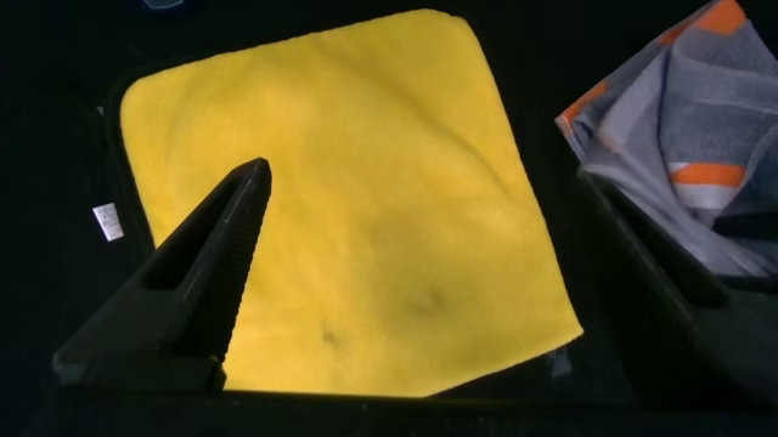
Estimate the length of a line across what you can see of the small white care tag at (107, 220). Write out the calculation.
True size ≈ 2.5 cm
Opposite edges: (103, 205), (114, 240)
Apparent size = √((114 - 103)² + (240 - 205)²) = 37 px
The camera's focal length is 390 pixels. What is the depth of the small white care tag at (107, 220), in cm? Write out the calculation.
Distance = focal length × true size / apparent size = 390 × 2.5 / 37 = 26.4 cm
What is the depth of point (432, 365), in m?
0.276
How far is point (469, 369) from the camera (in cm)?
27.7
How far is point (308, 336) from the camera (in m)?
0.270
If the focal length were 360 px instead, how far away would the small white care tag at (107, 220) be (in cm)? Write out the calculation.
Distance = focal length × true size / apparent size = 360 × 2.5 / 37 = 24.3 cm
